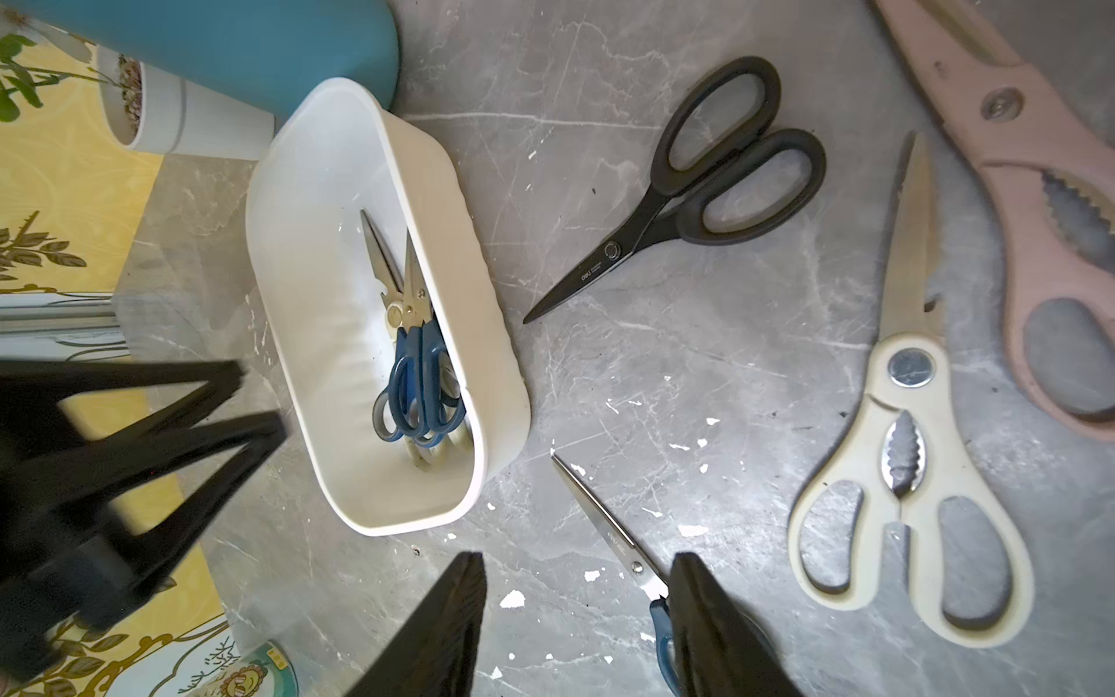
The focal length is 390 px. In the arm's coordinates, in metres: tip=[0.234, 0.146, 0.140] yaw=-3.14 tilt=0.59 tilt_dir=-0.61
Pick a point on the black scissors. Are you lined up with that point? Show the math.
Black scissors: pixel (745, 148)
Going straight down, the gripper lands at: (689, 416)
Gap right in the picture ≈ 0.020 m
Gap up in the picture ≈ 0.125 m
Picture right, in the arm's axes = (cos(yaw), sin(yaw)) = (cos(-3.14), sin(-3.14)) = (-1.000, -0.002)
Picture up, in the arm's axes = (-sin(yaw), cos(yaw)) = (0.002, -1.000)
Move = gap right * picture right + gap up * picture up = 0.020 * (-1.000, -0.002) + 0.125 * (0.002, -1.000) = (-0.020, -0.125) m
Target = tip + move = (0.234, 0.146) + (-0.020, -0.125) = (0.214, 0.021) m
Distance to move = sqrt((-0.020)^2 + (-0.125)^2) = 0.127 m
Lined up (within 0.02 m)? 0.127 >= 0.02, so no
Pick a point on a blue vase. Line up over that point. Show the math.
Blue vase: pixel (257, 49)
Going straight down, the gripper lands at: (689, 416)
Gap right in the picture ≈ -0.216 m
Gap up in the picture ≈ 0.181 m
Picture right, in the arm's axes = (cos(yaw), sin(yaw)) = (cos(-3.14), sin(-3.14)) = (-1.000, -0.002)
Picture up, in the arm's axes = (-sin(yaw), cos(yaw)) = (0.002, -1.000)
Move = gap right * picture right + gap up * picture up = -0.216 * (-1.000, -0.002) + 0.181 * (0.002, -1.000) = (0.216, -0.181) m
Target = tip + move = (0.234, 0.146) + (0.216, -0.181) = (0.450, -0.035) m
Distance to move = sqrt(0.216^2 + (-0.181)^2) = 0.282 m
Lined up already (within 0.02 m)? 0.282 >= 0.02, so no
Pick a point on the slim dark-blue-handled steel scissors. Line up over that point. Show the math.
Slim dark-blue-handled steel scissors: pixel (416, 400)
Going straight down, the gripper lands at: (689, 416)
Gap right in the picture ≈ -0.175 m
Gap up in the picture ≈ -0.007 m (as if seen from straight overhead; perspective puts the point's pixel above the landing spot)
Picture right, in the arm's axes = (cos(yaw), sin(yaw)) = (cos(-3.14), sin(-3.14)) = (-1.000, -0.002)
Picture up, in the arm's axes = (-sin(yaw), cos(yaw)) = (0.002, -1.000)
Move = gap right * picture right + gap up * picture up = -0.175 * (-1.000, -0.002) + (-0.007) * (0.002, -1.000) = (0.175, 0.007) m
Target = tip + move = (0.234, 0.146) + (0.175, 0.007) = (0.409, 0.153) m
Distance to move = sqrt(0.175^2 + 0.007^2) = 0.175 m
Lined up already (within 0.02 m)? 0.175 >= 0.02, so no
